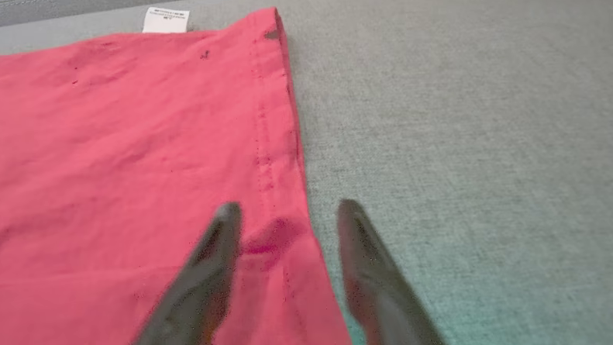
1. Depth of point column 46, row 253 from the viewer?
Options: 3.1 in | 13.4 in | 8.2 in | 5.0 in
5.0 in
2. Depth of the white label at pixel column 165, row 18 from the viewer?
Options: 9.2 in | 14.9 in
9.2 in
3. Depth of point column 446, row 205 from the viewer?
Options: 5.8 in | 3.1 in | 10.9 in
5.8 in
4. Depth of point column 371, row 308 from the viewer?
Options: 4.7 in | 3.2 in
3.2 in
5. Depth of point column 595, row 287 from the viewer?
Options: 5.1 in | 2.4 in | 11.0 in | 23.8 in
5.1 in
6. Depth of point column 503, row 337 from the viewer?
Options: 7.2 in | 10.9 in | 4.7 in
4.7 in
